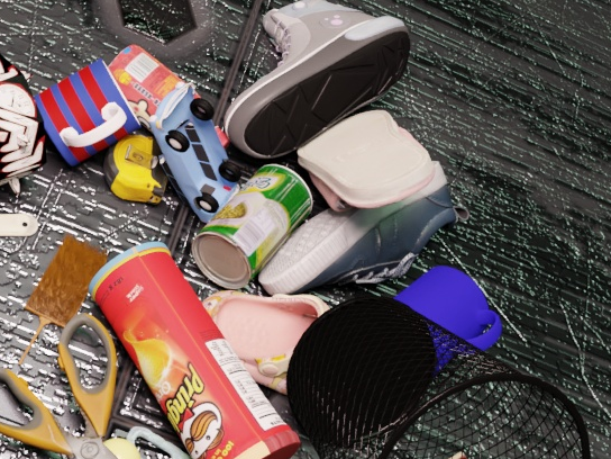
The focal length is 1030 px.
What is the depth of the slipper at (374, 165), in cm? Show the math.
Edge pixels: (329, 206), (420, 143)
Physical size across the view ≈ 10.8 cm
Size in the image = √((420 − 329)² + (206 − 143)²) = 111 px
Distance from the camera = focal length × physical size / size in the image = 1030 × 10.8 / 111 = 100.2 cm
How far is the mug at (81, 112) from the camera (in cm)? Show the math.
Edge pixels: (47, 135), (122, 93)
Physical size across the view ≈ 8.0 cm
Size in the image = √((122 − 47)² + (135 − 93)²) = 86 px
Distance from the camera = focal length × physical size / size in the image = 1030 × 8.0 / 86 = 95.8 cm
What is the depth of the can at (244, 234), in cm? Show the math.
Edge pixels: (299, 175), (206, 277)
Physical size across the view ≈ 13.3 cm
Size in the image = √((299 − 206)² + (277 − 175)²) = 138 px
Distance from the camera = focal length × physical size / size in the image = 1030 × 13.3 / 138 = 99.3 cm
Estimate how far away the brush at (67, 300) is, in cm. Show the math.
Edge pixels: (90, 244), (19, 364)
Physical size across the view ≈ 12.3 cm
Size in the image = √((90 − 19)² + (364 − 244)²) = 139 px
Distance from the camera = focal length × physical size / size in the image = 1030 × 12.3 / 139 = 91.1 cm
